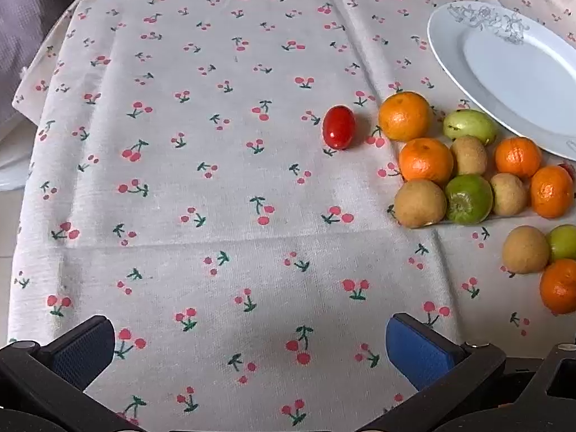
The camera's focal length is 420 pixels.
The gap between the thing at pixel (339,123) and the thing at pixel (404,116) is 0.6 in.
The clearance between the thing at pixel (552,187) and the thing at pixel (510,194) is 0.4 in.
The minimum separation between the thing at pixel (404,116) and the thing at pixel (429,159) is 0.4 in.
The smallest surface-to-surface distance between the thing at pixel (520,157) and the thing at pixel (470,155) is 0.5 in.
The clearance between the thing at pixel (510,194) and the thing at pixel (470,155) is 0.4 in.
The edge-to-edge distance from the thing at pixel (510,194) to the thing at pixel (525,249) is 0.7 in.
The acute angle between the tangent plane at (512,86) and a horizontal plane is 1 degree.
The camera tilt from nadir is 31 degrees.
